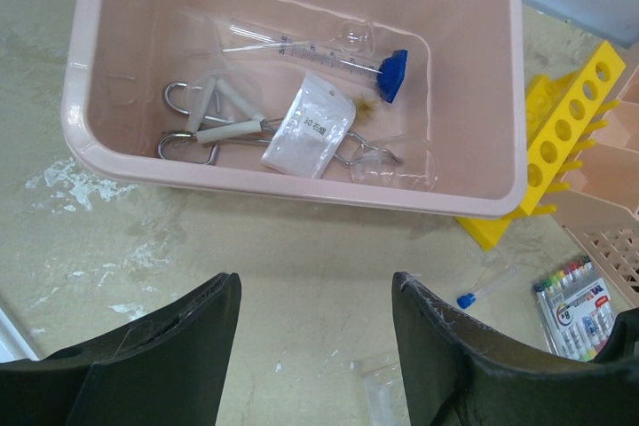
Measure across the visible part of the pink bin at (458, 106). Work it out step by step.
Real size ≈ 29.0 cm
Opposite edges: (62, 108), (524, 108)
Size in pixels = 524 - 62 = 462 px
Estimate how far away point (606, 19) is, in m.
0.538
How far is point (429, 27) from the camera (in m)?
0.368
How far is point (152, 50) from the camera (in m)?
0.307
